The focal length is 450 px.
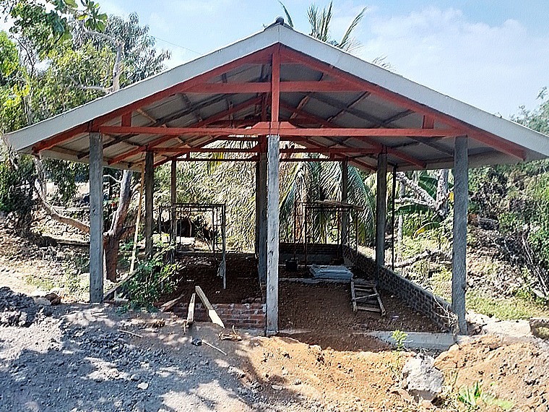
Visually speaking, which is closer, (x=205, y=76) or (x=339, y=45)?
(x=205, y=76)

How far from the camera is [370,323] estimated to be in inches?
251

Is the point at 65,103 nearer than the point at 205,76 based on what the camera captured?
No

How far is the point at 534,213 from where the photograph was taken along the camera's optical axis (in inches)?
430

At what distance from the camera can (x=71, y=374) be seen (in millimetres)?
3596

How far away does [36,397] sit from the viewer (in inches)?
127

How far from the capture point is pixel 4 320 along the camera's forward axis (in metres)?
4.63

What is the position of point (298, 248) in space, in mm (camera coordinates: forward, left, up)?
(11355, -615, -1075)

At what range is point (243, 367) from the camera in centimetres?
403

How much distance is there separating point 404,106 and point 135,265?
6.57 meters

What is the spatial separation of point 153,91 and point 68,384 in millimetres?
2942

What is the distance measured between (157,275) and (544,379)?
4569 mm

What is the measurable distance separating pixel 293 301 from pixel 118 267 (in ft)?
30.9

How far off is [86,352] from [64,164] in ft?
31.1

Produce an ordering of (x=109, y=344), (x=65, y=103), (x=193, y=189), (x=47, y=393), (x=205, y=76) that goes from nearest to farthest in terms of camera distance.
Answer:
(x=47, y=393)
(x=109, y=344)
(x=205, y=76)
(x=65, y=103)
(x=193, y=189)

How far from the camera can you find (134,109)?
535 centimetres

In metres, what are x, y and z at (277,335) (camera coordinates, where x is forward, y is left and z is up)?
(5.35, -0.04, -1.55)

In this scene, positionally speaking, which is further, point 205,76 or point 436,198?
point 436,198

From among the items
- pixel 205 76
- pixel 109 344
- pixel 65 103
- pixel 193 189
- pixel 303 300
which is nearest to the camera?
pixel 109 344

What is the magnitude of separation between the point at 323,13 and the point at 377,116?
409 inches

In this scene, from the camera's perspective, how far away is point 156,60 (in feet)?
56.3

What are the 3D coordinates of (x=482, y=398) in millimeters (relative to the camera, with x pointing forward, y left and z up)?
(3584, -1670, -1542)

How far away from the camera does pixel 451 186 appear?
649 inches
